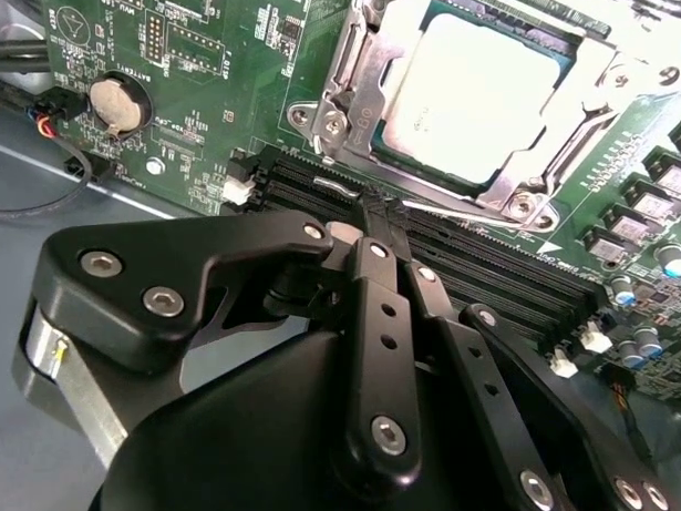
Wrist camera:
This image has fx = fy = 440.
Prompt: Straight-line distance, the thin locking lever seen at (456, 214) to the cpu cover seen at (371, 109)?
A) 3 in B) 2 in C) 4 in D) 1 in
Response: B) 2 in

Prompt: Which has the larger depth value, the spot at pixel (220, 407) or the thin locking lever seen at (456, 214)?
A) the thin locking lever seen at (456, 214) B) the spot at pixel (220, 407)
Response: A) the thin locking lever seen at (456, 214)

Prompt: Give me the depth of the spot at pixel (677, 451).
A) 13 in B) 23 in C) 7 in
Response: C) 7 in

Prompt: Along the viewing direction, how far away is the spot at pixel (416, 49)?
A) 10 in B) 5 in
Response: B) 5 in

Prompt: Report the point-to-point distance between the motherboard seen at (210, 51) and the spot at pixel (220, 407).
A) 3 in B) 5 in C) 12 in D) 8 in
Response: B) 5 in

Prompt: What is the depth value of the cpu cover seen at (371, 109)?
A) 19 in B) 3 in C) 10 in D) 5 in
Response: D) 5 in

